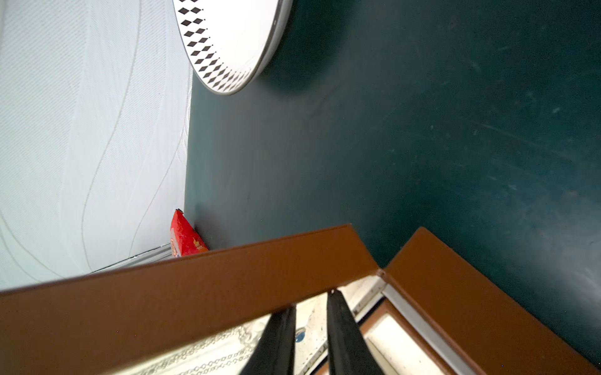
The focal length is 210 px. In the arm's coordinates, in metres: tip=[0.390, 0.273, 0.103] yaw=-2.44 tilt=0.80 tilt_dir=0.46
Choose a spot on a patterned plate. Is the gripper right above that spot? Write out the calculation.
Patterned plate: at (230, 32)
Spot straight below the gripper: (396, 229)
Gap right in the picture ≈ -0.210 m
Gap up in the picture ≈ 0.162 m
Picture right, in the arm's axes = (cos(yaw), sin(yaw)) = (cos(-2.44), sin(-2.44)) = (-0.764, -0.645)
Picture up, in the arm's axes = (-sin(yaw), cos(yaw)) = (0.645, -0.764)
Move = gap right · picture right + gap up · picture up = -0.210 · (-0.764, -0.645) + 0.162 · (0.645, -0.764) = (0.265, 0.012) m
Goal = tip + move = (0.390, 0.273) + (0.265, 0.012) = (0.655, 0.285) m
Distance to move = √(0.265² + 0.012²) = 0.265 m
Lined up (within 0.02 m)? 0.265 ≥ 0.02, so no
